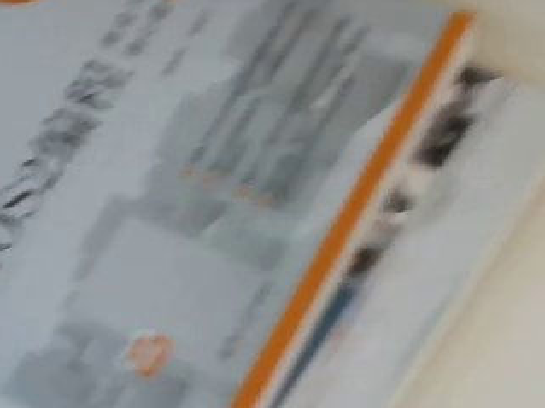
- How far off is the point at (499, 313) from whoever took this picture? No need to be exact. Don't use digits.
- Fifteen inches
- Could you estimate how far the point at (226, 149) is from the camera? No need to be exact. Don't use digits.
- Fifteen inches
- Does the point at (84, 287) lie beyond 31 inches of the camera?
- No
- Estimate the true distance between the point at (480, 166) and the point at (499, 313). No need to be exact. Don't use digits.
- Two inches
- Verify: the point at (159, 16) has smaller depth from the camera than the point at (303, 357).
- No
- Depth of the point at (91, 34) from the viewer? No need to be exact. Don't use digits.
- Sixteen inches
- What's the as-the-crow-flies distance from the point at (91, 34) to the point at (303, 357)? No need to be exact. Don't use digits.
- Six inches
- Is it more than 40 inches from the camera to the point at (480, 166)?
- No
